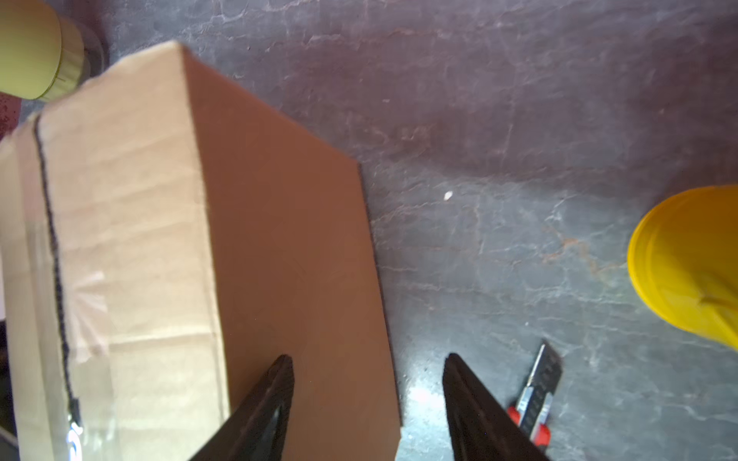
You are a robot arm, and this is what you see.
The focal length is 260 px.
hey, in this photo is the red-and-black utility knife @ [529, 413] on the left or right side of the box @ [185, 239]?
Right.
Which is it for the box @ [185, 239] to reach the red-and-black utility knife @ [529, 413]: farther from the camera, or closer to it?
Farther.
vertically in the picture, does the red-and-black utility knife @ [529, 413] go down or up to reach the box @ [185, 239]?
Up.
